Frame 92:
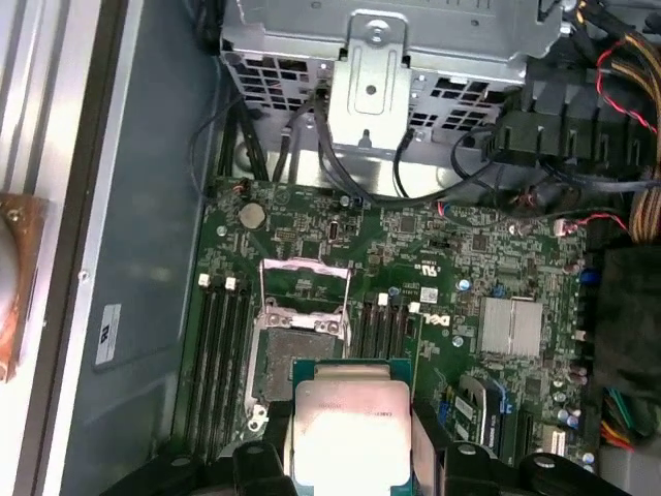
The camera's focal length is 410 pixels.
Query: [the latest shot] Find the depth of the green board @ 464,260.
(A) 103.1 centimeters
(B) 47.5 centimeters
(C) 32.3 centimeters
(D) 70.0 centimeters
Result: (C)
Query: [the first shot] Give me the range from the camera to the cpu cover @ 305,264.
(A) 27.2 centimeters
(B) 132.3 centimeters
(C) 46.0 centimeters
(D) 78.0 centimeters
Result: (A)
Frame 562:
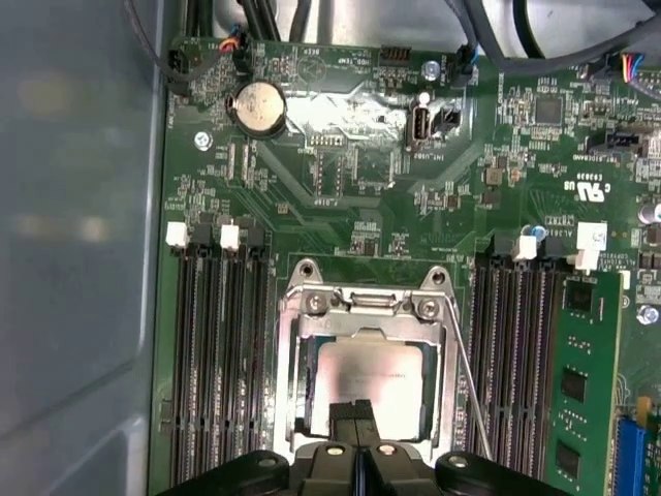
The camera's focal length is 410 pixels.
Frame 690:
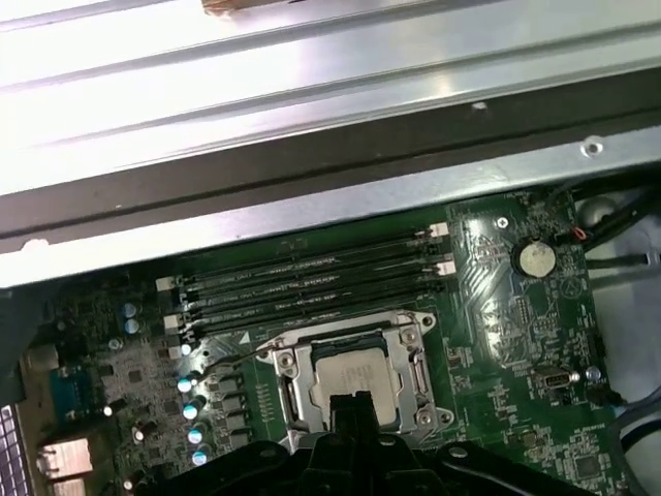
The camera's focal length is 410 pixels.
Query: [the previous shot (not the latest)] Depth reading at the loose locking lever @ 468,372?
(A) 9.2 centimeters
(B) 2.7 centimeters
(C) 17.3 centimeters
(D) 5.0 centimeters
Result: (C)
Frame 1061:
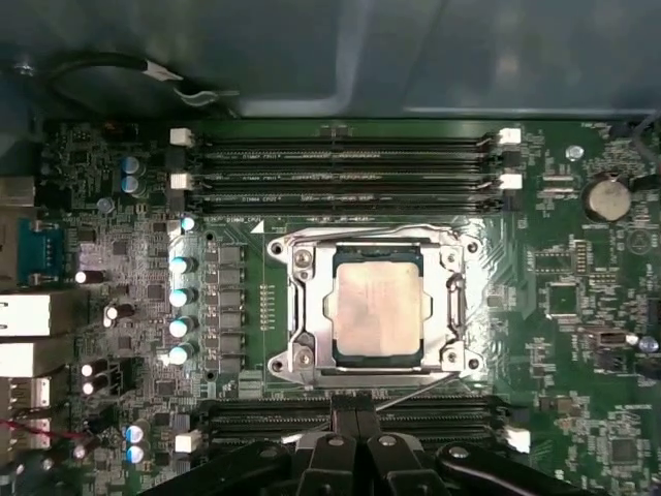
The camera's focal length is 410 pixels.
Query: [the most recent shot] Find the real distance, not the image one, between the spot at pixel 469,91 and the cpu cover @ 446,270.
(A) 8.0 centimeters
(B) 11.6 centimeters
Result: (A)
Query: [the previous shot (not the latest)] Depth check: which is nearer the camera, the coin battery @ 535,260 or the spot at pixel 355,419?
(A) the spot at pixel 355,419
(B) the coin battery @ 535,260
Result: (A)
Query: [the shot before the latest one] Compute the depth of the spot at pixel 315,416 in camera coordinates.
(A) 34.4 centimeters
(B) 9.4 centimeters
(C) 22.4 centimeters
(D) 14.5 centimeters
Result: (C)
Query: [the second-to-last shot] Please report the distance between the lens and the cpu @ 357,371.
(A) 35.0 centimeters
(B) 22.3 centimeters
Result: (B)
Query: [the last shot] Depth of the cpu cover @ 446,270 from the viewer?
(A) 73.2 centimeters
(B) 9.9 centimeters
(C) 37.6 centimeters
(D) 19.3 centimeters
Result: (D)
